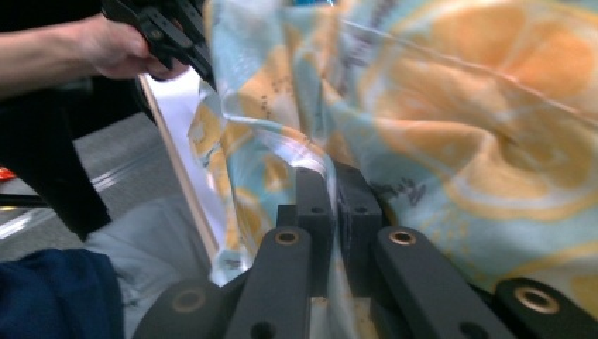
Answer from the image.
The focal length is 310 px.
Of the pair the surface at (399, 154) and the surface at (191, 168), the one farther out is the surface at (191, 168).
The camera is separated from the surface at (27, 222) by 128.4 centimetres.
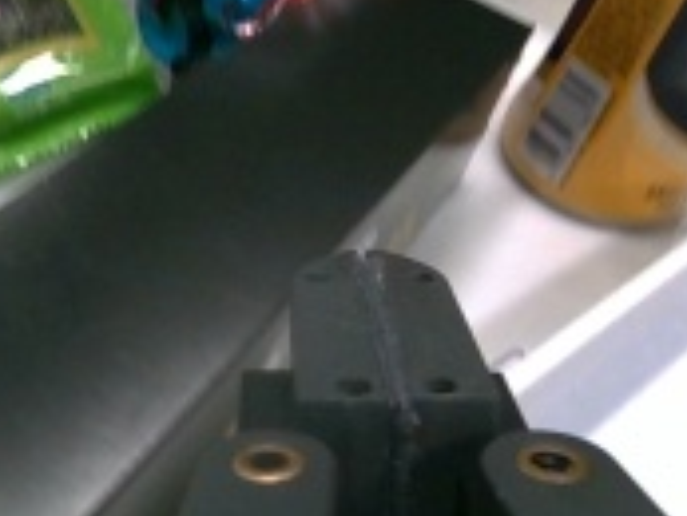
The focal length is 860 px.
Of the pair the surface at (156, 73) and the surface at (168, 220), the one farther out is the surface at (156, 73).
The camera is separated from the surface at (272, 259) by 14.1 centimetres.
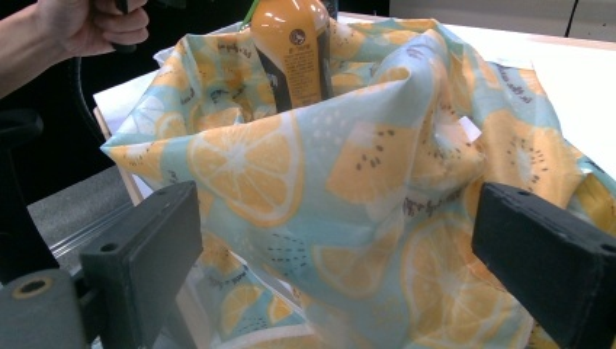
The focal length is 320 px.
Of the pair the surface at (571, 301) and the surface at (484, 76), the one farther out is the surface at (484, 76).
The camera is separated from the surface at (564, 322) by 6.5 centimetres.
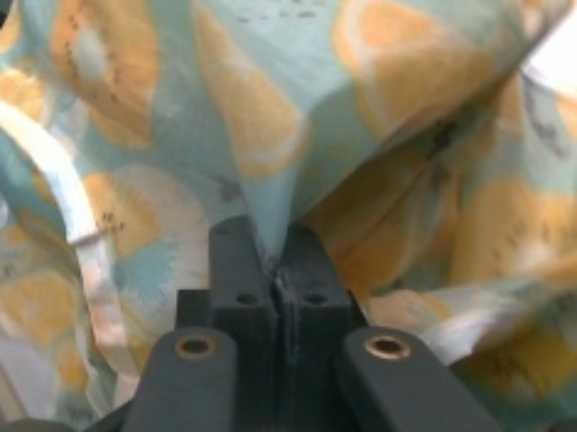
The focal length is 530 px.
Of the pair the surface at (229, 94) and the surface at (141, 42), the one farther out is the surface at (141, 42).
The camera is separated from the surface at (57, 57) by 14.2 centimetres.
